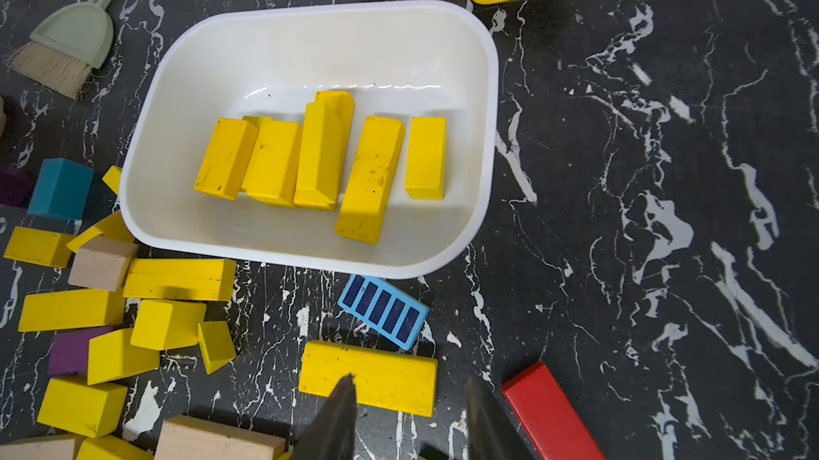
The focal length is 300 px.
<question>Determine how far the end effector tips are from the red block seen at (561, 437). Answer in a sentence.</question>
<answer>The red block seen at (561, 437) sits 12.7 centimeters from the gripper's fingertips.</answer>
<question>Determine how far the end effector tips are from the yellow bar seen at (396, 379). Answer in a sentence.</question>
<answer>The yellow bar seen at (396, 379) sits 10.7 centimeters from the gripper's fingertips.</answer>
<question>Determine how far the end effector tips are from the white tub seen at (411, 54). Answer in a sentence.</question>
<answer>The white tub seen at (411, 54) sits 20.9 centimeters from the gripper's fingertips.</answer>
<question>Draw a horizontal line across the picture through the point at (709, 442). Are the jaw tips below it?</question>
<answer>No.</answer>
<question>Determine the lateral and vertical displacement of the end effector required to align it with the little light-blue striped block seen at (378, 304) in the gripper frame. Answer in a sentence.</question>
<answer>The in-plane displacement from the gripper axis to the little light-blue striped block seen at (378, 304) amounts to 2.4 centimeters to the left and 5.2 centimeters down.</answer>
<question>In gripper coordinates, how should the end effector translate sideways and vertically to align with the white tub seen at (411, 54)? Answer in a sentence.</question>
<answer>In the end effector's frame, pointing the fingers straight at the white tub seen at (411, 54) calls for a shift of 0.2 centimeters to the left and 8.9 centimeters up.</answer>
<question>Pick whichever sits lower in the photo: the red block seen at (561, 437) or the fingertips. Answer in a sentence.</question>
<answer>The red block seen at (561, 437) is lower in the photo.</answer>
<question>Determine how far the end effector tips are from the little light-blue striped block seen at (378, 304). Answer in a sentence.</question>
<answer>The little light-blue striped block seen at (378, 304) sits 11.3 centimeters from the gripper's fingertips.</answer>
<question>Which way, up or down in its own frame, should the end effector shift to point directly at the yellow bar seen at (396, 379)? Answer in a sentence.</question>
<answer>In the gripper frame, the vertical direction toward the yellow bar seen at (396, 379) is down.</answer>
